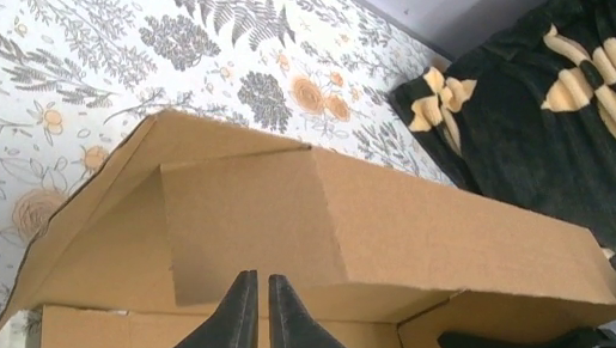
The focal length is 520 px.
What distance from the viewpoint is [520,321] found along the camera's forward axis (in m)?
0.37

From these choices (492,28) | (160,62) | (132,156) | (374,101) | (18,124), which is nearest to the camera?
(132,156)

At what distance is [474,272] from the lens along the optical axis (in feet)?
0.74

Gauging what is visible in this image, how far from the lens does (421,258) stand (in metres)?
0.21

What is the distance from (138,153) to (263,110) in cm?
29.9

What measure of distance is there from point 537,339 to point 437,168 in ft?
0.89

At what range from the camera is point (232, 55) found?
1.545ft

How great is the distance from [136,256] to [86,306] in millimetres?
71

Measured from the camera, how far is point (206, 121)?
0.570 ft

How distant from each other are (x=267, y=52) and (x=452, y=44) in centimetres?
39.8

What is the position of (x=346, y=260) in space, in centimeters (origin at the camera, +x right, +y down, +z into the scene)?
(1.3, 3.0, 17.7)

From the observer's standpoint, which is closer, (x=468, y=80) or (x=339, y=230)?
(x=339, y=230)

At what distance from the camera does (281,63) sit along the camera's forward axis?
513mm

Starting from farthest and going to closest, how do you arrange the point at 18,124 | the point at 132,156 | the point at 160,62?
the point at 160,62 → the point at 18,124 → the point at 132,156

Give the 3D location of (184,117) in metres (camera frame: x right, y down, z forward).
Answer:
(-0.040, -0.018, 0.168)

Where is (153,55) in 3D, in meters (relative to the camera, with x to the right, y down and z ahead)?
(-0.123, -0.094, 0.410)

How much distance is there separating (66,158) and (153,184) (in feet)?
0.54

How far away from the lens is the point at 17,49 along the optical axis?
1.098 ft

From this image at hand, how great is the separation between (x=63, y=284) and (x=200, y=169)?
0.398 feet

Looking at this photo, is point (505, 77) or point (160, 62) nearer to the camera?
point (160, 62)

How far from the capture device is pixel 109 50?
1.258ft

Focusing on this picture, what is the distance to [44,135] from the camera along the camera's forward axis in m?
0.32

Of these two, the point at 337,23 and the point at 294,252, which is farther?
the point at 337,23
